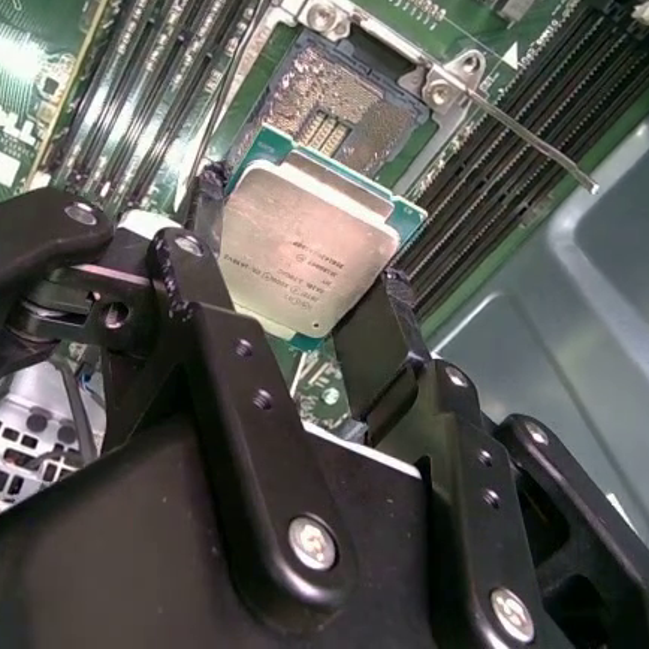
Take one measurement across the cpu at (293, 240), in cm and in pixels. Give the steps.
Real size ≈ 4.3 cm
Edge pixels: (224, 202), (371, 283)
Size in pixels = √((371 − 224)² + (283 − 202)²) = 168 px
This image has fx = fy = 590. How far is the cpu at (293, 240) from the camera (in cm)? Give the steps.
Depth = focal length × real size / size in pixels = 590 × 4.3 / 168 = 15.1 cm
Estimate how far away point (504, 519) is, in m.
0.083
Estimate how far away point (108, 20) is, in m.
0.183
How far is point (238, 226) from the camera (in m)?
0.142
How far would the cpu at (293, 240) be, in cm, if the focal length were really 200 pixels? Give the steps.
Depth = focal length × real size / size in pixels = 200 × 4.3 / 168 = 5.1 cm
